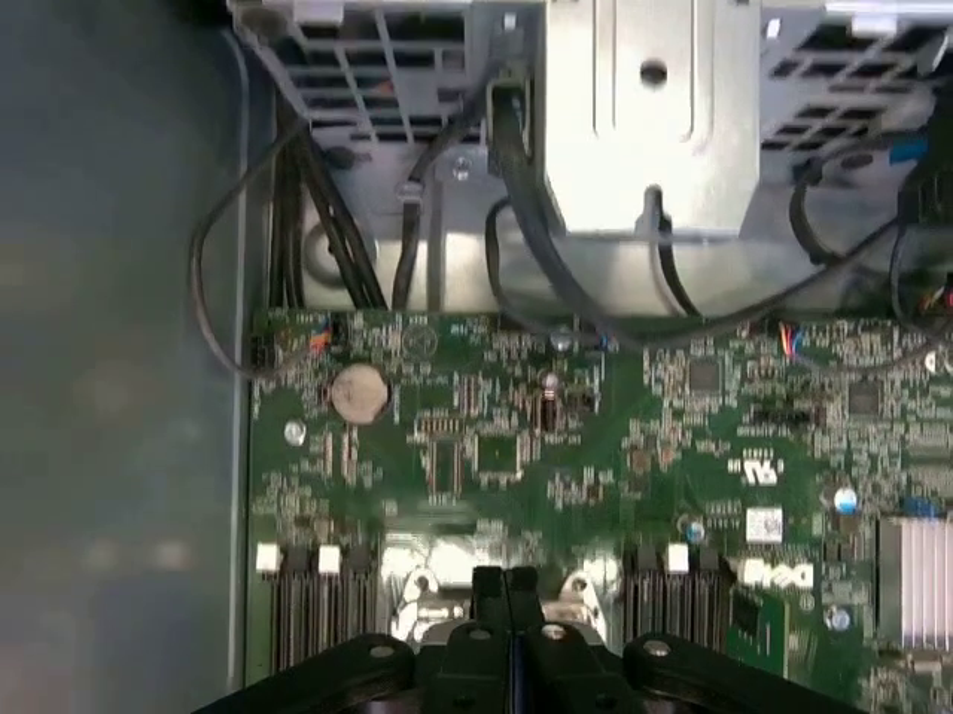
Find the true width of the round silver battery. Answer in millimeters. A rough figure will do. Just the number.
21
